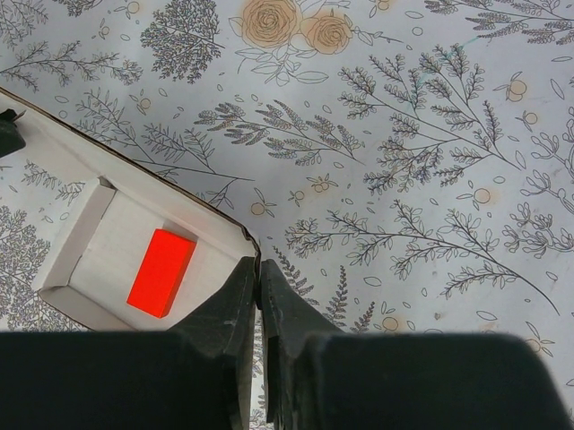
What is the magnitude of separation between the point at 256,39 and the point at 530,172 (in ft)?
0.619

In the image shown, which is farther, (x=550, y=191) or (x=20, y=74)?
(x=20, y=74)

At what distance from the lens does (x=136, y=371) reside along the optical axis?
3.1 centimetres

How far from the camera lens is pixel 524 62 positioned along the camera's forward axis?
0.244 meters

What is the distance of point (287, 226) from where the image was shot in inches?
9.65

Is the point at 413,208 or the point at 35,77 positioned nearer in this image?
the point at 413,208

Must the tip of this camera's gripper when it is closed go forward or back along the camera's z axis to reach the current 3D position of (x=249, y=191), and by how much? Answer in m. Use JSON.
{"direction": "forward", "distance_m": 0.100}

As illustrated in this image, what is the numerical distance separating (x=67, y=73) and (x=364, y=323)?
0.871ft

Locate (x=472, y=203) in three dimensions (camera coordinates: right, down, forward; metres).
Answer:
(0.110, -0.007, 0.238)

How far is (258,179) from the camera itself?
0.249 meters

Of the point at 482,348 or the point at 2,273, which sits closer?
the point at 482,348

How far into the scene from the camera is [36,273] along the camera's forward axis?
0.253m

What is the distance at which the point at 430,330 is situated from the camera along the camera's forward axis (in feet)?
0.765

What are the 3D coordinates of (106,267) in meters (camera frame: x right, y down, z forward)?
(-0.120, 0.035, 0.248)

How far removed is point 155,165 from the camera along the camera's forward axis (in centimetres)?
25.5

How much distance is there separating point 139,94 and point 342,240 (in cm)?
16.9

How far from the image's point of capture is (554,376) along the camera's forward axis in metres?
0.226

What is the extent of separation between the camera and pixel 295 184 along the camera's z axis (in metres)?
0.247

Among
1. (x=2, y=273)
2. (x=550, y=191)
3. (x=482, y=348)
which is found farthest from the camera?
(x=2, y=273)

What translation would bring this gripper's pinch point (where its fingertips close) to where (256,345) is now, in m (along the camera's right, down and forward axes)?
(-0.008, 0.061, 0.090)

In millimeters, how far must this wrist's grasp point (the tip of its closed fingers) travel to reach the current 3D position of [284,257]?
95

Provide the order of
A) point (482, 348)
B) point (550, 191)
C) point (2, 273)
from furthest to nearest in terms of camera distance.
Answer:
point (2, 273), point (550, 191), point (482, 348)

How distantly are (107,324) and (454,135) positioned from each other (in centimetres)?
24.7

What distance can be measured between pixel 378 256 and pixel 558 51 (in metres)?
0.164

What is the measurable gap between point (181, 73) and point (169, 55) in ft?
0.053

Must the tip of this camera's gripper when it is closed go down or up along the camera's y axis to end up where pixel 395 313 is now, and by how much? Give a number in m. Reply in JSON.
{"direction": "down", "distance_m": 0.039}

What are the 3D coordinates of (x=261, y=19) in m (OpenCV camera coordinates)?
(-0.018, -0.131, 0.260)
